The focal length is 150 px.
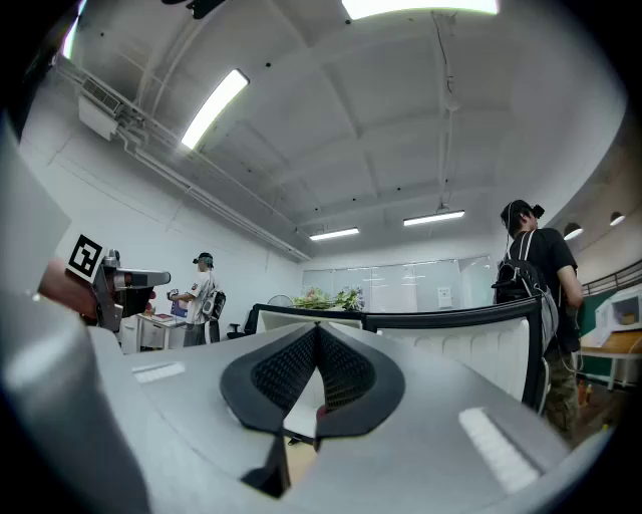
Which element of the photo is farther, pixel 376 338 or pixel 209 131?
pixel 209 131

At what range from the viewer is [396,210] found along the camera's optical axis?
3.78m

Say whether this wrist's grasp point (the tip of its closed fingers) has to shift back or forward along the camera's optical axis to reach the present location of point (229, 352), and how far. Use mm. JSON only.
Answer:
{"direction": "back", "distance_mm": 46}

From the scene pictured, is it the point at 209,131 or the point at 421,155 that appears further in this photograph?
the point at 421,155

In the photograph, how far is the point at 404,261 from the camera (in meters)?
3.94

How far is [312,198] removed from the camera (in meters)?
3.88

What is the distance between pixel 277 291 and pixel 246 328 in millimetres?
1413

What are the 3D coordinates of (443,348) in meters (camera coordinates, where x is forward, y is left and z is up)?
(0.240, -0.264, -0.205)

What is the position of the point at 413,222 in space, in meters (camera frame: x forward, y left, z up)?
(2.794, -1.900, 0.633)

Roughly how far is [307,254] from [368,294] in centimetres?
242.3

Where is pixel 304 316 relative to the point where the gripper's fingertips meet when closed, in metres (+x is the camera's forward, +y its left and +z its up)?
(0.372, 0.047, -0.157)

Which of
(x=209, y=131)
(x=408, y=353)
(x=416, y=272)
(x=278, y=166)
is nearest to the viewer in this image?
(x=408, y=353)

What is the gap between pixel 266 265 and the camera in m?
4.15

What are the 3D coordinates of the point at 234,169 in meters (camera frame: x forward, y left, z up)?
(2.957, 1.993, 1.937)

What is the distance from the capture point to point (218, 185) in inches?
109.47

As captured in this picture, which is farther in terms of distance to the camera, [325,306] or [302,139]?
[302,139]

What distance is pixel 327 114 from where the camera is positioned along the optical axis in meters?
1.95

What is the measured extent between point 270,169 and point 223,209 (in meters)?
1.34

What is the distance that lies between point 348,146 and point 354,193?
1.29 meters

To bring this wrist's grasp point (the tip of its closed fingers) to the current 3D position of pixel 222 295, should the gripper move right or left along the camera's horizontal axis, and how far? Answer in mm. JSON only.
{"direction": "left", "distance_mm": 1369}

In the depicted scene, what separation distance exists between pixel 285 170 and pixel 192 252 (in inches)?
102.83

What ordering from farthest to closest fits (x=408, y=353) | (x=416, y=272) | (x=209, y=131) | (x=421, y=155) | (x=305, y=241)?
1. (x=305, y=241)
2. (x=416, y=272)
3. (x=421, y=155)
4. (x=209, y=131)
5. (x=408, y=353)

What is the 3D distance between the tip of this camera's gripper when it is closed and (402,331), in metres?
0.31

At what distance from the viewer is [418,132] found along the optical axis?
1934 mm

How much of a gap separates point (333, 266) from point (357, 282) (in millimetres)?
948

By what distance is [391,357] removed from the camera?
63 millimetres

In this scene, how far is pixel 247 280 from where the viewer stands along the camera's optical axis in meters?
3.57
